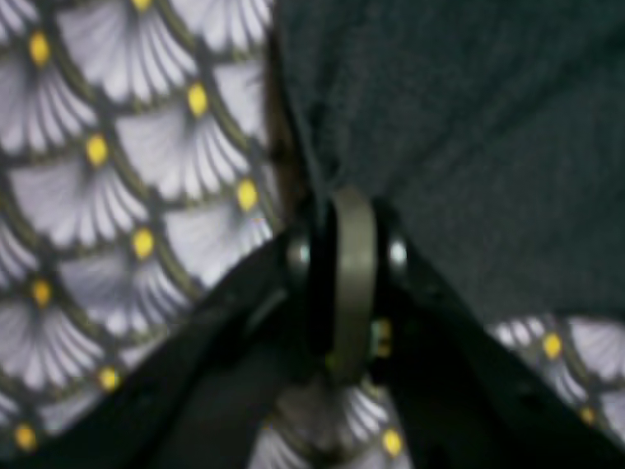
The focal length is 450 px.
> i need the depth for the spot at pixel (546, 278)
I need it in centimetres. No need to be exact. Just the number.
12
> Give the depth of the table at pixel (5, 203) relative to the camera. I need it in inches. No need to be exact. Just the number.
5
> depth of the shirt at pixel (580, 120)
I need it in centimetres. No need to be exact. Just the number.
12
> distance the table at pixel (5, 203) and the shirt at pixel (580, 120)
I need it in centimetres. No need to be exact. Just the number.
15
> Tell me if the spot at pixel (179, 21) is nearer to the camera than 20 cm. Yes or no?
yes
